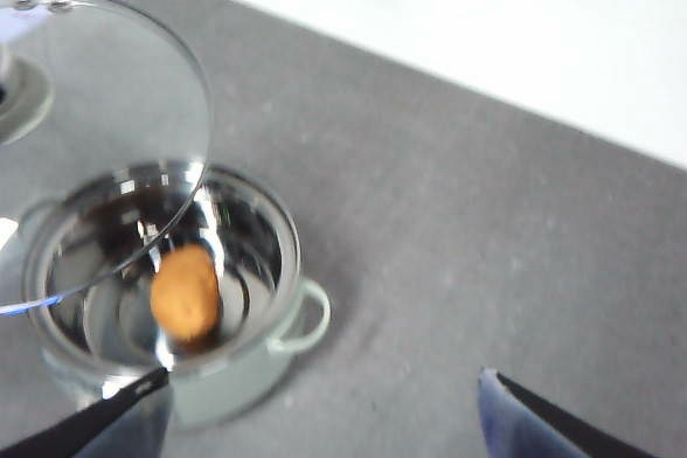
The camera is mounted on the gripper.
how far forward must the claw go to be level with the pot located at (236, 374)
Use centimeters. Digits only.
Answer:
26.4
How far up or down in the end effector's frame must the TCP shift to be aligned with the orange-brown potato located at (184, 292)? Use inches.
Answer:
4.4 down
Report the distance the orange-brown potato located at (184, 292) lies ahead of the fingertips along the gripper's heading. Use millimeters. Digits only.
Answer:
323
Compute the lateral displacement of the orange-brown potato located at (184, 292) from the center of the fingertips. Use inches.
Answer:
5.0 left
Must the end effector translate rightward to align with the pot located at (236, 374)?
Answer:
no
